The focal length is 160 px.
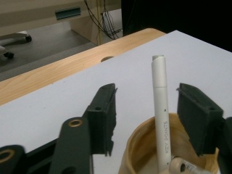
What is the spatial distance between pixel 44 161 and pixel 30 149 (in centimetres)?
16.3

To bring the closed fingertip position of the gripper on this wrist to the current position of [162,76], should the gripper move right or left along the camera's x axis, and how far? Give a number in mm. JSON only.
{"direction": "right", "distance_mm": 18}

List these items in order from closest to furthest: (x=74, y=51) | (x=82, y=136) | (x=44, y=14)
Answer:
(x=82, y=136)
(x=44, y=14)
(x=74, y=51)

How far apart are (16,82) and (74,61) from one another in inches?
4.95

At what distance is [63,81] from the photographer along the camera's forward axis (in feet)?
0.980

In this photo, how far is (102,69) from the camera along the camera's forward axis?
1.075 feet

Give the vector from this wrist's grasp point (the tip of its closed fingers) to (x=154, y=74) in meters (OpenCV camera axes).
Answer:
(0.012, -0.017, 0.021)

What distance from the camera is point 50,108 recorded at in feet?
0.826

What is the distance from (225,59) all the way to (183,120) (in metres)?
0.370

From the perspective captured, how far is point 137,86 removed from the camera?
0.291 m

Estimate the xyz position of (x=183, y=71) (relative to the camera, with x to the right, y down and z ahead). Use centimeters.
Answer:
(14.5, -3.4, 32.7)

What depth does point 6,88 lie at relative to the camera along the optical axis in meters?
0.317

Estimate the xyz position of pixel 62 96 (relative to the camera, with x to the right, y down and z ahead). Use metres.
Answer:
(-0.088, 0.015, 0.271)

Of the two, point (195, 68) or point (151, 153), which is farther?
point (195, 68)

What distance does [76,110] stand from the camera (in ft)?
0.814

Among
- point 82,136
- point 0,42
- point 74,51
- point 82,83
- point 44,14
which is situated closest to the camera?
point 82,136

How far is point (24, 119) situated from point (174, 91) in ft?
0.801

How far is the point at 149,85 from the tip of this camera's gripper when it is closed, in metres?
0.188

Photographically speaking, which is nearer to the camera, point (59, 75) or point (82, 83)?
point (82, 83)

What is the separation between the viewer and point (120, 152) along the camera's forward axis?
19.8 cm

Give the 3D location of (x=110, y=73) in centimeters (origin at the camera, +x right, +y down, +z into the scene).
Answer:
(-1.0, -2.7, 31.8)

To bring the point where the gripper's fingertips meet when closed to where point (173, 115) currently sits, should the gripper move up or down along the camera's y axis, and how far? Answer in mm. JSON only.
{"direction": "down", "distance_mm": 20}

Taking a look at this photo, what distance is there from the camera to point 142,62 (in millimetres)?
350

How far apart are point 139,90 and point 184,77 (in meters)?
0.105

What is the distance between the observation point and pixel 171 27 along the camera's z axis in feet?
3.382

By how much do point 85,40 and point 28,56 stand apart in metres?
0.569

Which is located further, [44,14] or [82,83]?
[44,14]
